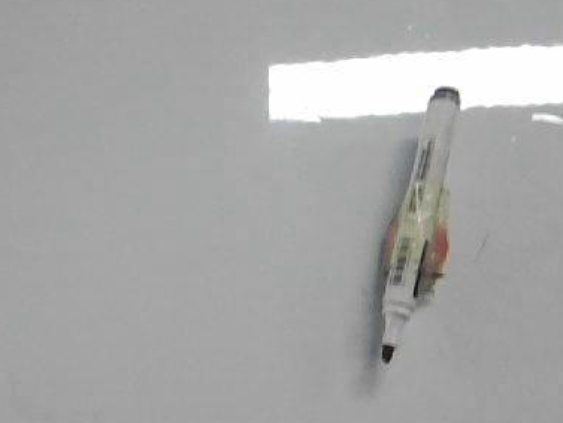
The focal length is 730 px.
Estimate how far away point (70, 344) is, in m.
0.348
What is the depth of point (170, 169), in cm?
37.7
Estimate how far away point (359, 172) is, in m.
0.376
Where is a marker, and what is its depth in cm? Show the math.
Position in the image: (417, 241)
Edges: (392, 222), (447, 228)
Size in the image = √((447 − 392)² + (228 − 222)²) = 55 px
Real size ≈ 2.7 cm
Distance from the camera = focal length × real size / size in the image = 730 × 2.7 / 55 = 35.8 cm
